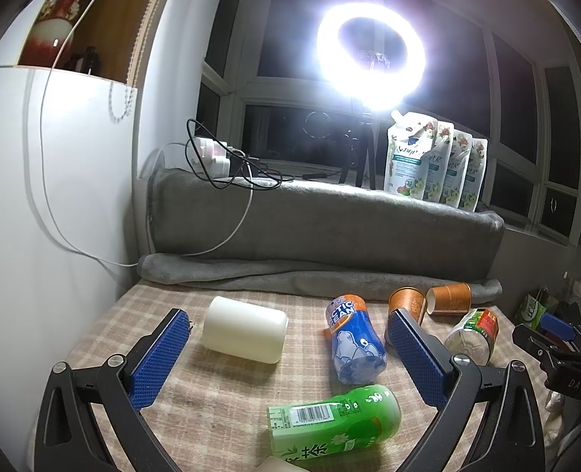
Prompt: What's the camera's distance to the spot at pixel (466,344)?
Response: Roughly 23.1cm.

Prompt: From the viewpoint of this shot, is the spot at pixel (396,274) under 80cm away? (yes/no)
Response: Yes.

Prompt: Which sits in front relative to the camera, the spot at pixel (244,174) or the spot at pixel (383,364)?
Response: The spot at pixel (383,364).

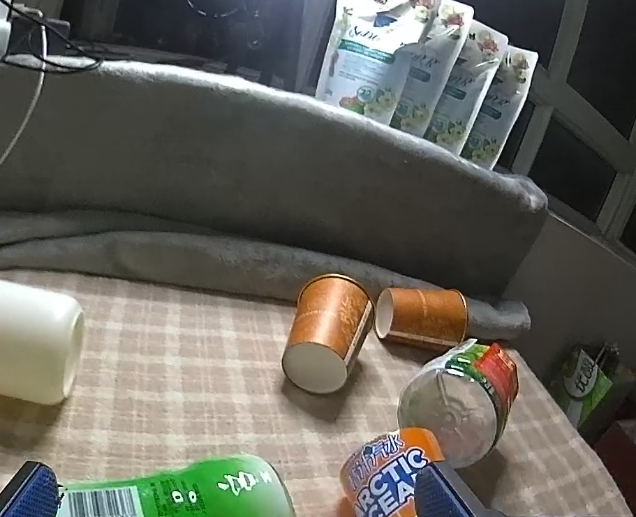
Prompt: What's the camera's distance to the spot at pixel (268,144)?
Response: Roughly 40.8cm.

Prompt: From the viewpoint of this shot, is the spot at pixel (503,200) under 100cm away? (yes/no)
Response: Yes.

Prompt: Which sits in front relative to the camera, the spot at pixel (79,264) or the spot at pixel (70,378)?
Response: The spot at pixel (70,378).

